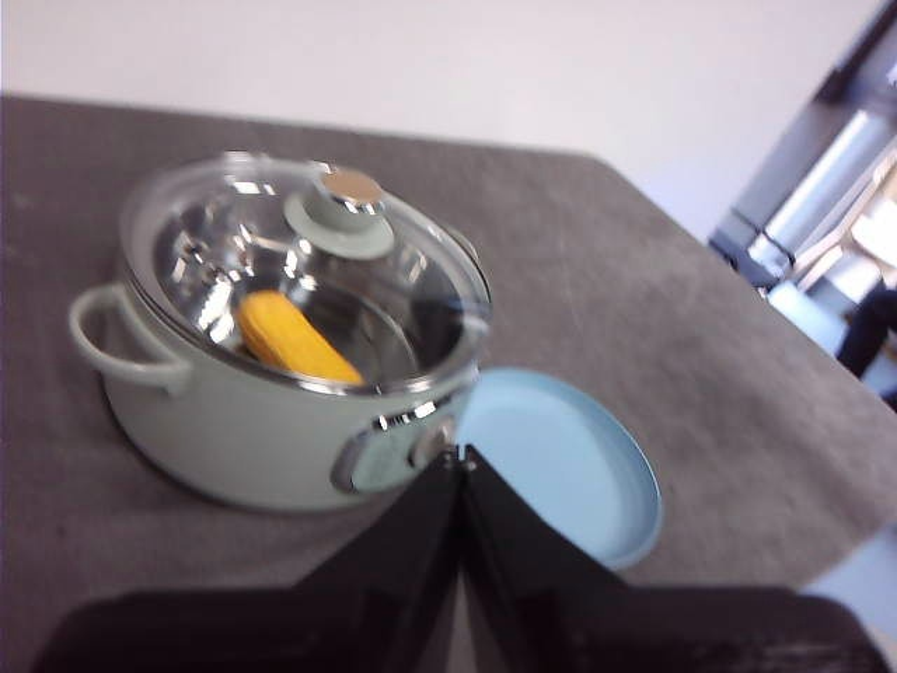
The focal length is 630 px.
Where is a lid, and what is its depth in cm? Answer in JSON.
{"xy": [231, 225], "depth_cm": 43.9}
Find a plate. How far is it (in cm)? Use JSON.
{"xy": [552, 442], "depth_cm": 56.3}
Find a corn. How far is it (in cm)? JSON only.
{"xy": [282, 337], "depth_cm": 42.7}
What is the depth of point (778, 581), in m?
0.550
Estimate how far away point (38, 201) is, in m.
0.566
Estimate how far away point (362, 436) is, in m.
0.361
